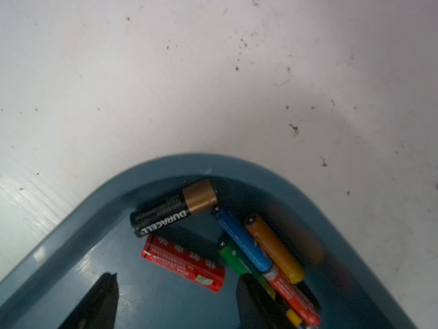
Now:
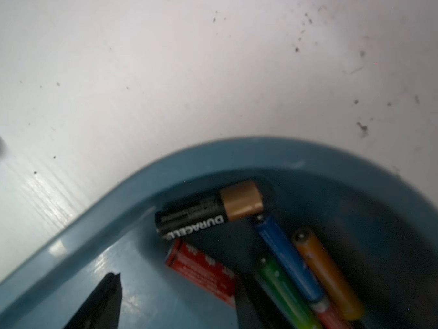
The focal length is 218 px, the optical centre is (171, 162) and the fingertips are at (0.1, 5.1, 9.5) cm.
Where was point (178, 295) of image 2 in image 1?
[157, 281]
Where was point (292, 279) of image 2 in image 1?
[246, 255]
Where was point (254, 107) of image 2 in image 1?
[206, 118]
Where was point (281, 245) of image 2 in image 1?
[235, 229]
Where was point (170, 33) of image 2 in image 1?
[131, 60]
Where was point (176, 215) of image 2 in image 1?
[147, 213]
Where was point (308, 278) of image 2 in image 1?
[259, 253]
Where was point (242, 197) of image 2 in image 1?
[200, 193]
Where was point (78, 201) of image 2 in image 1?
[62, 210]
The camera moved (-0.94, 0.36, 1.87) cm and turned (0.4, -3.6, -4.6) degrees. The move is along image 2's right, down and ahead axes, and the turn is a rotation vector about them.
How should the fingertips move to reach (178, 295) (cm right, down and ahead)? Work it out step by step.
Match in image 1: (157, 281)
Lens distortion: small
Without the rotation = (157, 281) rotated by (-0.4, 3.6, 4.6) degrees = (161, 282)
Parallax in x = 161 - 178 = -17 px
Pixels from centre = 161 - 171 = -10 px
Depth = (focal length × move right - pixels from centre × move ahead) / parallax = (218 × (-0.94) - (-10) × 1.87) / (-17) = (-204.92 - (-18.7)) / (-17) = -186.22 / (-17) = 11.0 cm
Right of the camera ≈ 0.4 cm
Down from the camera ≈ 6.3 cm
Offset = (right, down, depth) - fingertips = (0.4, 6.3, 11.0) - (0.1, 5.1, 9.5) = (0.3, 1.2, 1.5) cm
Would closing now pinch that exact spot? maybe
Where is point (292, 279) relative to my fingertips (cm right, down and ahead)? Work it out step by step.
Match in image 1: (246, 255)
Lens distortion: small
Without the rotation = (246, 255) rotated by (-0.4, 3.6, 4.6) degrees = (254, 265)
Parallax in x = 254 - 292 = -38 px
Pixels from centre = 254 - 171 = 83 px
Depth = (focal length × move right - pixels from centre × move ahead) / parallax = (218 × (-0.94) - 83 × 1.87) / (-38) = (-204.92 - 155.21) / (-38) = -360.13 / (-38) = 9.5 cm
Right of the camera ≈ 5.2 cm
Down from the camera ≈ 4.7 cm
Offset = (right, down, depth) - fingertips = (5.2, 4.7, 9.5) - (0.1, 5.1, 9.5) = (5.1, -0.4, 0.0) cm
Would closing now pinch that exact spot? no
